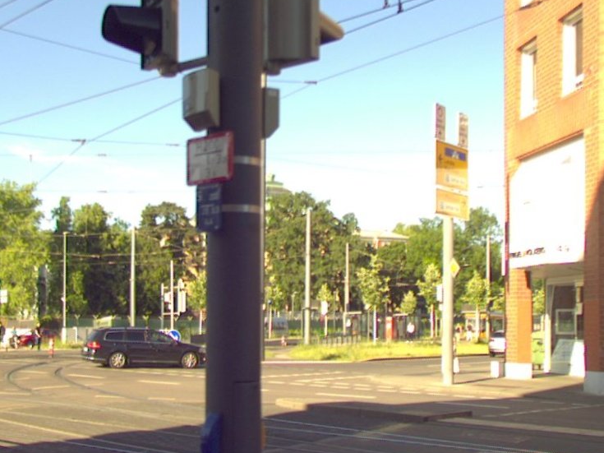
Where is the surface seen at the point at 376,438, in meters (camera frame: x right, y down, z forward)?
(0.98, 2.76, 10.99)

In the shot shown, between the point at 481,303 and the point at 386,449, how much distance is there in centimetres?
6480

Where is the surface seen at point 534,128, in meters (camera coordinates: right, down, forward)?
(6.58, -2.68, 25.05)

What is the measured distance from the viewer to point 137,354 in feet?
93.0

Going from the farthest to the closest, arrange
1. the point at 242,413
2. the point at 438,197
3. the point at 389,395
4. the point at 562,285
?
1. the point at 562,285
2. the point at 438,197
3. the point at 389,395
4. the point at 242,413

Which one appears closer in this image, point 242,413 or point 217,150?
point 217,150

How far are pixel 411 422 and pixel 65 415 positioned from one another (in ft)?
18.2

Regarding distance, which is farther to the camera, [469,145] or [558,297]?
[558,297]

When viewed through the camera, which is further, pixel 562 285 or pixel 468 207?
pixel 562 285

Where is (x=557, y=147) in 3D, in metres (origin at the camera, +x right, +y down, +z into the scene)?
(7.03, -2.07, 24.37)

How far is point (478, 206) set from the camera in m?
23.4

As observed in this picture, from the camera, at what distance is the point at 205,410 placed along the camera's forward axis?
14411 millimetres

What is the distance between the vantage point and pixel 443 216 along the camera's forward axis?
22.8 metres

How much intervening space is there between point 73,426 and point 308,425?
3546 mm

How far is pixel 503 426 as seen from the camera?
41.7 feet

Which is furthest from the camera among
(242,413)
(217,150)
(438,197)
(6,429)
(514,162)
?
(514,162)

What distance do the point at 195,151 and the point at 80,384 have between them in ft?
60.5

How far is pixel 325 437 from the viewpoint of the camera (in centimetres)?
1098

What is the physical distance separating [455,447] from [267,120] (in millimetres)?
7793

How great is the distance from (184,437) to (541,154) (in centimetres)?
1718

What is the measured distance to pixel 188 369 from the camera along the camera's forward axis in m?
29.4

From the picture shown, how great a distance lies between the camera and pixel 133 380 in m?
23.2

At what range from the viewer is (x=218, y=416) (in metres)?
13.3
